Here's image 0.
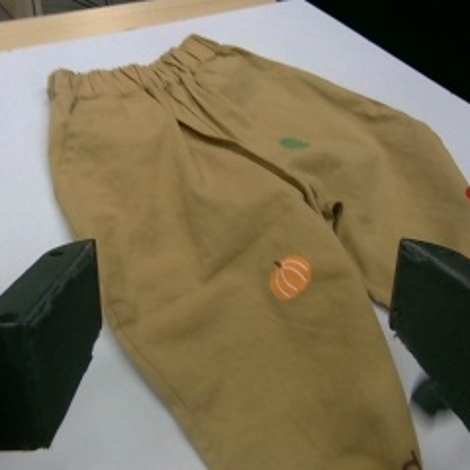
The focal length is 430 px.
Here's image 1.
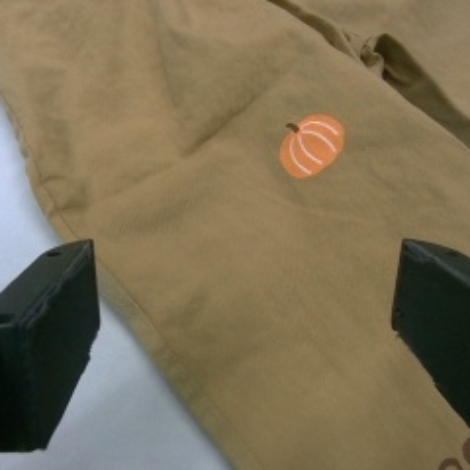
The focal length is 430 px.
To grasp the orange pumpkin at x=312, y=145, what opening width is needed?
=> 26 millimetres
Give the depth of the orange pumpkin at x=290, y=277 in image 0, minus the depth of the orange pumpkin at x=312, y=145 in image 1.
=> 79 millimetres
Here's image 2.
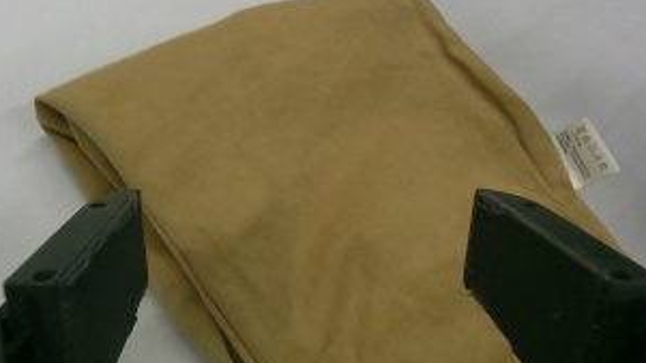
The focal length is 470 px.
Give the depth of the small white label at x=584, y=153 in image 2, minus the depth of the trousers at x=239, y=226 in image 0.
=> -90 millimetres
